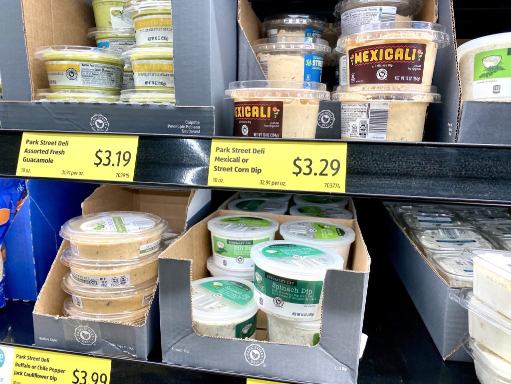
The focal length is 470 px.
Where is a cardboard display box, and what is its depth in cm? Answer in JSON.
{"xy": [106, 331], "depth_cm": 51.7}
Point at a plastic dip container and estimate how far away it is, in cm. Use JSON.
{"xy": [391, 49], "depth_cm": 52.5}
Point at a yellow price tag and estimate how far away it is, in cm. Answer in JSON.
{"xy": [278, 165], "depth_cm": 47.6}
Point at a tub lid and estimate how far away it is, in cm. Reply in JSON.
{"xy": [396, 33], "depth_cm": 52.3}
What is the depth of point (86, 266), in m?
0.581
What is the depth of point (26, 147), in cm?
53.3
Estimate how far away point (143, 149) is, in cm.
50.7
